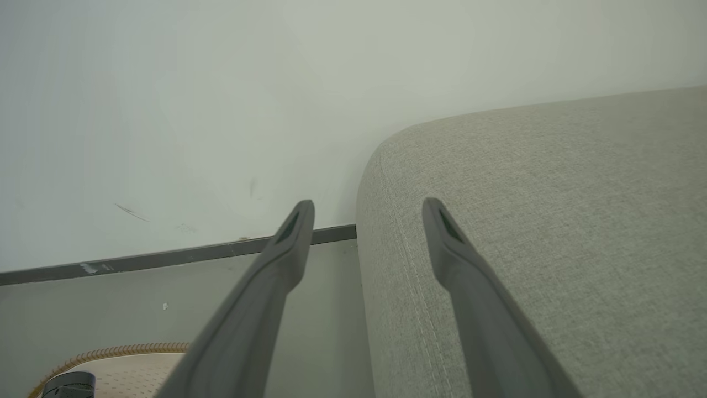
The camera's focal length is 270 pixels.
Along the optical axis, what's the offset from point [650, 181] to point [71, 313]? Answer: about 38 cm
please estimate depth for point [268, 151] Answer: about 47 cm
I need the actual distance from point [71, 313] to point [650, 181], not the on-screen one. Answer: about 93 cm
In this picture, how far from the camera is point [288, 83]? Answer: about 39 cm
